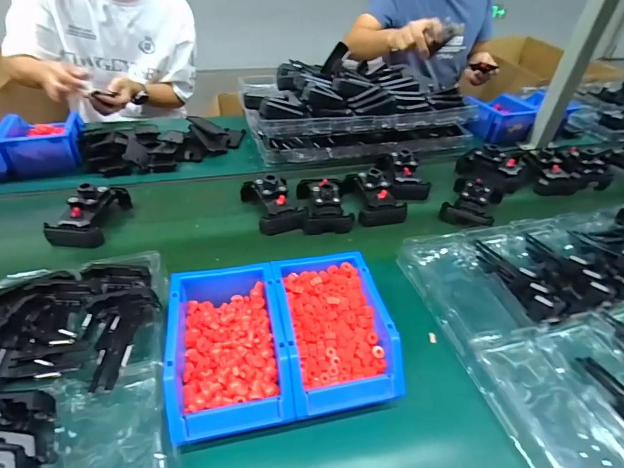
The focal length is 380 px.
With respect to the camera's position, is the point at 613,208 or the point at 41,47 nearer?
the point at 613,208

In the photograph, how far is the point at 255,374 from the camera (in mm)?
402

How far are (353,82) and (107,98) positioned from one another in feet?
2.024

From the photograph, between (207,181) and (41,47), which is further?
(41,47)

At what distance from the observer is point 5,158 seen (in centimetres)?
73.7

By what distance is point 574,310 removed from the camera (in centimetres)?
52.5

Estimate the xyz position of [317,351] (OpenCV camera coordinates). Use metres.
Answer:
(0.007, 0.139, 0.448)

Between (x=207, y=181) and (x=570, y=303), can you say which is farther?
(x=207, y=181)

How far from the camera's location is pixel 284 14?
57.04 inches

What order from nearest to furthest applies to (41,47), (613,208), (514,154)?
(613,208)
(514,154)
(41,47)

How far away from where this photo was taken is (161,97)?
1.167 metres

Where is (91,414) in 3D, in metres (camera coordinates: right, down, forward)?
(-0.238, 0.195, 0.408)

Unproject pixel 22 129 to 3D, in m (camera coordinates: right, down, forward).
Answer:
(-0.641, -0.232, 0.837)

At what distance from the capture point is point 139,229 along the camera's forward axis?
26.62 inches

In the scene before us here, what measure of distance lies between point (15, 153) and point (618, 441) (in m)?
1.036

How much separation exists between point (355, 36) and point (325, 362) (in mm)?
993

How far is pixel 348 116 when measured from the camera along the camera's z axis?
80.4cm

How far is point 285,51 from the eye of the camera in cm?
151.8

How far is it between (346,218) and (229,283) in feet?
0.844

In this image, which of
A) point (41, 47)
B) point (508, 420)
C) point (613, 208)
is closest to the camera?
point (508, 420)

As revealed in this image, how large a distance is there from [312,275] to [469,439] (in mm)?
252

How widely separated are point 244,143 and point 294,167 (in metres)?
0.174

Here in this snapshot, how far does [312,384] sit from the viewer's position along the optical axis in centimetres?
41.0
